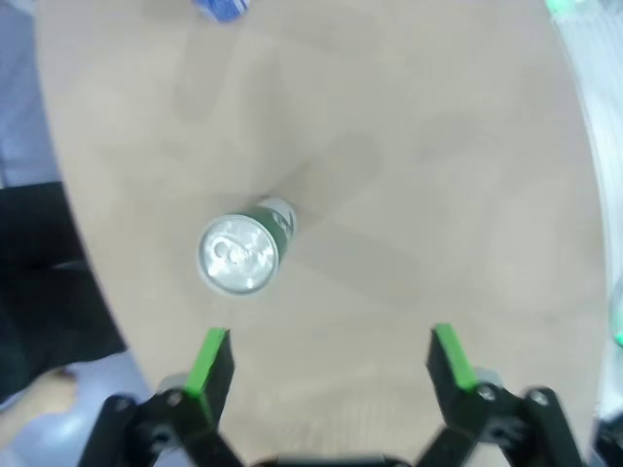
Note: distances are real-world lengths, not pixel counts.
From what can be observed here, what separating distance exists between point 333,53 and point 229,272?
22.8 centimetres

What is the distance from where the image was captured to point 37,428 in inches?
63.71

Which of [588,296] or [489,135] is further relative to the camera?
[588,296]

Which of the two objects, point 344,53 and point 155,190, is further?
point 155,190

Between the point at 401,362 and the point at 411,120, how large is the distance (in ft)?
0.830

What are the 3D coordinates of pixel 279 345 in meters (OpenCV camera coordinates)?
(-0.033, 0.113, 0.365)

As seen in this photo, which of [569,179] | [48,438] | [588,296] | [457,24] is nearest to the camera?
[457,24]

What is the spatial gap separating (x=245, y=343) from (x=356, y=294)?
0.131 metres

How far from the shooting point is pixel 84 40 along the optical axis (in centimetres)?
30.3

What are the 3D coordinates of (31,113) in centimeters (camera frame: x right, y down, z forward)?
(-129.2, -58.6, 119.0)

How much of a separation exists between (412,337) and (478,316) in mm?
77

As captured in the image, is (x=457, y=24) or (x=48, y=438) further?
(x=48, y=438)

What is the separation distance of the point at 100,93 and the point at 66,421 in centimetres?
217.1

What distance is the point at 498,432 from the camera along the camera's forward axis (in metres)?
0.083

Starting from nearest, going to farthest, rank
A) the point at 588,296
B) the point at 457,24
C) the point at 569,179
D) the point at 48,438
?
the point at 457,24 < the point at 569,179 < the point at 588,296 < the point at 48,438

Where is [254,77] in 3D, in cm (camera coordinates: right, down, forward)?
(-5.3, -15.5, 30.9)

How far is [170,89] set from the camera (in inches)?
12.38

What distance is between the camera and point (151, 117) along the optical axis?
12.63 inches

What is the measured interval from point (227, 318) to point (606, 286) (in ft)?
1.540

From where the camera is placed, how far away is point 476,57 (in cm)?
29.4

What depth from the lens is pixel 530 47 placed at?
0.286 metres

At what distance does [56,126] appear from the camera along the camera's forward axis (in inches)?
12.86

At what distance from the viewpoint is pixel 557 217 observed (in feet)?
1.056
